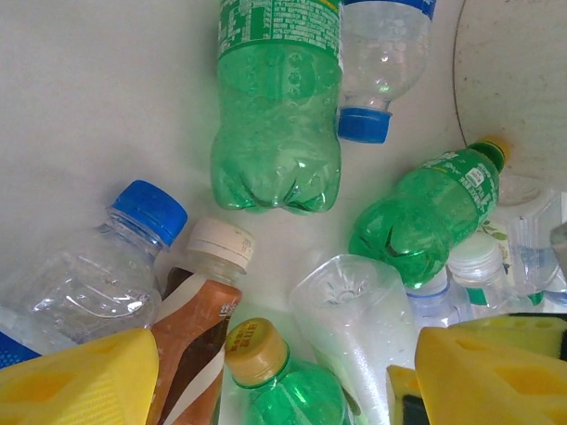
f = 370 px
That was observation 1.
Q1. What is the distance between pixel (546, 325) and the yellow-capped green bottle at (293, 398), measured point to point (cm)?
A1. 13.2

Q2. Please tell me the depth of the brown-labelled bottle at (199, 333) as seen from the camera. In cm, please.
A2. 15.7

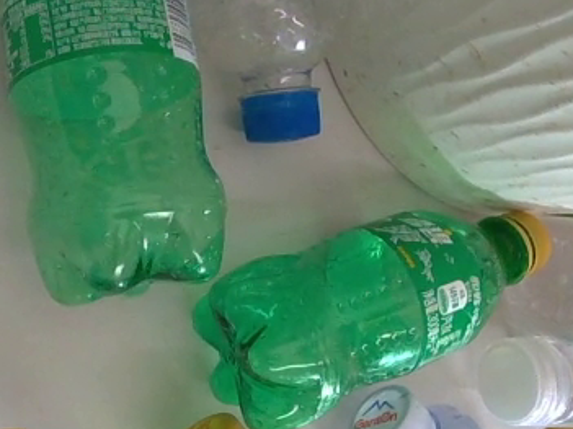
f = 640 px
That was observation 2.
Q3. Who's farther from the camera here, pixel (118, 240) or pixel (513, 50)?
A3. pixel (513, 50)

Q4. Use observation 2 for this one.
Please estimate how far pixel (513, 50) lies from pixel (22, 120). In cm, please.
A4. 15.6

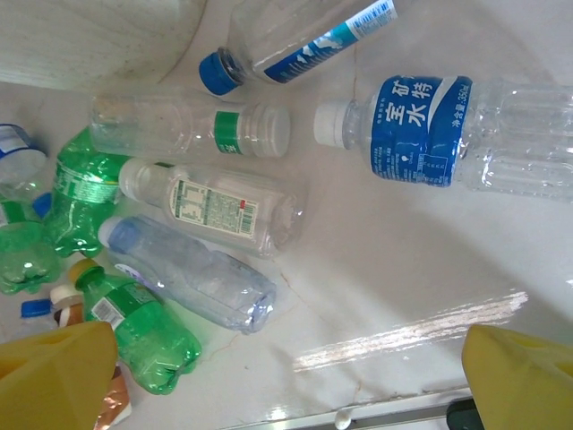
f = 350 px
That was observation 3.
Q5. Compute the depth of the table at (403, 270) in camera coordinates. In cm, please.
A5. 25.8

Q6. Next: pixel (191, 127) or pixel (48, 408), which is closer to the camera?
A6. pixel (48, 408)

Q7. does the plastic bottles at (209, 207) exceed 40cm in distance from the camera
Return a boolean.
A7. false

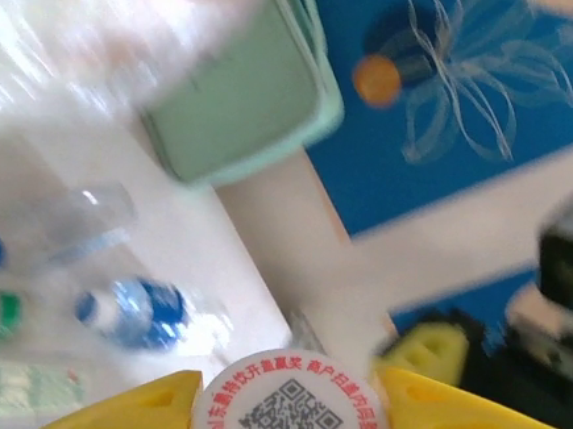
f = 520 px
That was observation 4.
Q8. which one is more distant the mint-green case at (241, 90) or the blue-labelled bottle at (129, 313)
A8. mint-green case

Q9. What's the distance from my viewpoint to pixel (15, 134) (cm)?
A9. 46.7

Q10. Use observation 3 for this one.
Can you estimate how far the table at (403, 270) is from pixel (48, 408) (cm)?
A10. 23.2

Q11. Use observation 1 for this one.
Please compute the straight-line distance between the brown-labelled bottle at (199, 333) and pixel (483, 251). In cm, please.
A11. 23.3

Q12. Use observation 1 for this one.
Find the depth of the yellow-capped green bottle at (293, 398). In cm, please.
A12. 18.2

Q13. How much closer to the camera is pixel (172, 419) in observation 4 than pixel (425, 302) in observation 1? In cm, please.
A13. 18.2

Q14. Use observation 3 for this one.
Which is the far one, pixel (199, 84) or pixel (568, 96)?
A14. pixel (199, 84)

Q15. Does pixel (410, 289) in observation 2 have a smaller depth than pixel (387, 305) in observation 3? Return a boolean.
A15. true

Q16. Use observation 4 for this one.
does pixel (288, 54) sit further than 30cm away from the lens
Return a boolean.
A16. true

